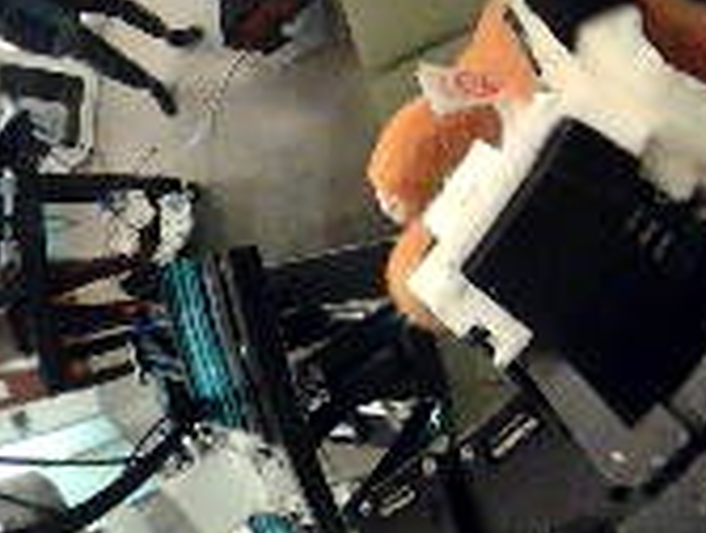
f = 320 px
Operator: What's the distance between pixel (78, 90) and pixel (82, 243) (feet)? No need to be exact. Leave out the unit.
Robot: 5
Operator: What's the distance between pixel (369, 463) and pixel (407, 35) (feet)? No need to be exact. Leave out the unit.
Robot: 5
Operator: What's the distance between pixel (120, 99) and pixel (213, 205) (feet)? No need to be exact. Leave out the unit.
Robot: 6
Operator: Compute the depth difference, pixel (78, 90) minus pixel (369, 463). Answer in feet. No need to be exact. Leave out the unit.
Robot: 3
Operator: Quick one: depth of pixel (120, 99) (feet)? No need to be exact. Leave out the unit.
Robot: 7
